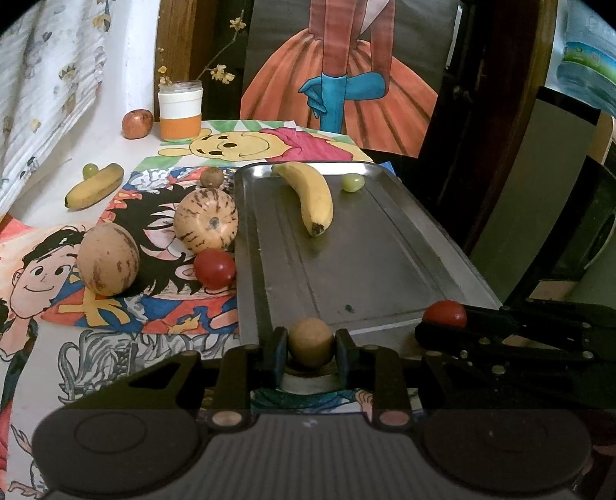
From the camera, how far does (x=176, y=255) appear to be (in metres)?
0.219

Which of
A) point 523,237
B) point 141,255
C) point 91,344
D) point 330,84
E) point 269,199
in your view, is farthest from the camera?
point 330,84

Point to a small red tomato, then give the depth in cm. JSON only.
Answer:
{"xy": [213, 268], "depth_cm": 18.8}

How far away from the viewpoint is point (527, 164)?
1.872 feet

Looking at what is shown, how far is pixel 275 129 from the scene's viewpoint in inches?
20.22

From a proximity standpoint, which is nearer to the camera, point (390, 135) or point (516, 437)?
point (516, 437)

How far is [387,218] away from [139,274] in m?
0.250

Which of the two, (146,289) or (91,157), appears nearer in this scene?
(146,289)

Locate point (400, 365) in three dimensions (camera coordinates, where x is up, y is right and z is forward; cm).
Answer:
(-3.4, 3.1, 9.1)

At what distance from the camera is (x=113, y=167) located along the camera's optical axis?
282 mm

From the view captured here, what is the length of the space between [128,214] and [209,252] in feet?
0.456

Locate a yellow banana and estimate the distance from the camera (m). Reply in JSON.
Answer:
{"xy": [311, 196], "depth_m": 0.264}

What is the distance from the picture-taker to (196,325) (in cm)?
17.2

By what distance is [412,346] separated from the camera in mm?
181

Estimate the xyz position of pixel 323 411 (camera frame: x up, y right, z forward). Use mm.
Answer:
(-79, 7, 144)

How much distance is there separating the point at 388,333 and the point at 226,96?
30.15 inches

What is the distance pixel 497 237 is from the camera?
716 mm

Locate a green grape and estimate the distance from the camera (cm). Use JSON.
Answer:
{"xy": [353, 182], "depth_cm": 32.7}

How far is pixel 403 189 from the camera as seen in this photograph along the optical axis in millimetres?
331

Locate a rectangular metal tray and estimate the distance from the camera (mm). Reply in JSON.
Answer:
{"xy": [385, 269], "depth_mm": 242}

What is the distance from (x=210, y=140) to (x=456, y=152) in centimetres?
82.8
